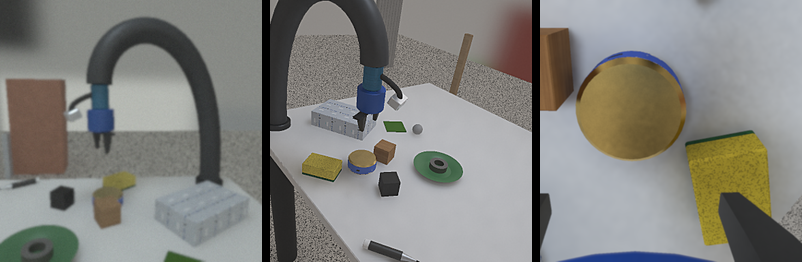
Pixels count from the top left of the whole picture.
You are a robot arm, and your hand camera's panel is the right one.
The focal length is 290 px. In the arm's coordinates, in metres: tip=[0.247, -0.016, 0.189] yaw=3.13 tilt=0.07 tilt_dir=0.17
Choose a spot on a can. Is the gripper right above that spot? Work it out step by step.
Can: pixel (631, 106)
Spot straight below the gripper: (644, 100)
Gap right in the picture ≈ -0.010 m
Gap up in the picture ≈ -0.006 m
Picture right, in the arm's axes = (cos(yaw), sin(yaw)) = (cos(3.13), sin(3.13)) = (-1.000, 0.012)
Picture up, in the arm's axes = (-sin(yaw), cos(yaw)) = (-0.012, -1.000)
Move = gap right * picture right + gap up * picture up = -0.010 * (-1.000, 0.012) + (-0.006) * (-0.012, -1.000) = (0.010, 0.006) m
Goal = tip + move = (0.247, -0.016) + (0.010, 0.006) = (0.257, -0.010) m
Distance to move = sqrt(0.010^2 + 0.006^2) = 0.012 m
Lined up (within 0.02 m)? 0.012 < 0.02, so yes
